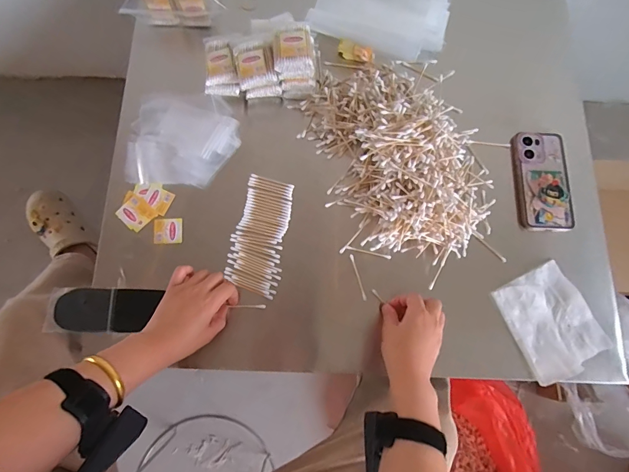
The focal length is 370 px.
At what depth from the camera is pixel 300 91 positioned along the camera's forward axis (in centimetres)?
59.3

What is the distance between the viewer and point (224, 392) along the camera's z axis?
909mm

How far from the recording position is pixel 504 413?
0.84 metres

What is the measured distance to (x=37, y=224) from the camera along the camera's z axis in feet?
2.74

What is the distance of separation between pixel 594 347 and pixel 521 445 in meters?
0.41

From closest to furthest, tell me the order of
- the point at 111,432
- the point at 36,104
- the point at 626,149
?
the point at 111,432
the point at 36,104
the point at 626,149

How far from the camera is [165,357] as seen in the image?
1.415 feet

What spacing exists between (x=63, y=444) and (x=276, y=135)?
18.77 inches

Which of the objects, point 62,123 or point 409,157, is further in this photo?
point 62,123

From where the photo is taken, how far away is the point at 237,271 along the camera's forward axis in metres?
0.54

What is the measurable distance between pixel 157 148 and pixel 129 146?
4.5 cm

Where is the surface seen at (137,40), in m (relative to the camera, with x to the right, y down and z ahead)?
(-0.313, -0.344, 0.629)

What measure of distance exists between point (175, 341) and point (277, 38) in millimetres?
457

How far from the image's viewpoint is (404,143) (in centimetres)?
52.0

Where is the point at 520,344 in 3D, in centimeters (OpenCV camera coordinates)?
(29.4, 15.5, 54.1)

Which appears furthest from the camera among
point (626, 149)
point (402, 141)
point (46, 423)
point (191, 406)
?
point (626, 149)

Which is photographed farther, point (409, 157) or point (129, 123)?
point (129, 123)

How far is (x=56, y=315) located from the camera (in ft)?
1.67

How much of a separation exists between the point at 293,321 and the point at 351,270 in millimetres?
195

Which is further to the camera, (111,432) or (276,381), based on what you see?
(276,381)

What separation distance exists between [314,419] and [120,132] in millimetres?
742

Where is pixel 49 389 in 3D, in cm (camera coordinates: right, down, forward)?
(-24.5, 14.1, 32.4)

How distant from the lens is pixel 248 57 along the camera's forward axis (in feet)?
1.81
